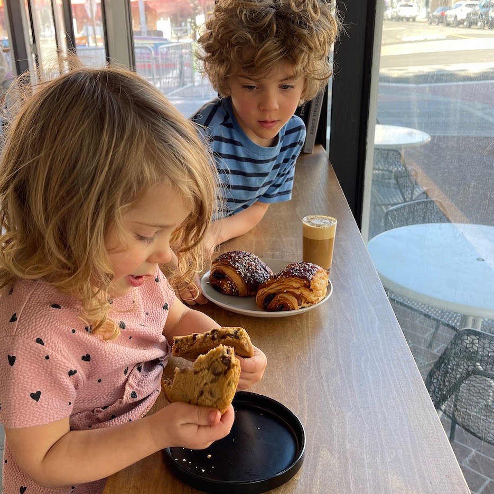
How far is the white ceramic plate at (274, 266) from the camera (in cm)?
121.9
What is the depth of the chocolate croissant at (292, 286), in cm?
117.2
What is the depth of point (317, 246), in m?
1.34
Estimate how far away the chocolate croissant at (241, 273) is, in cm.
124.5
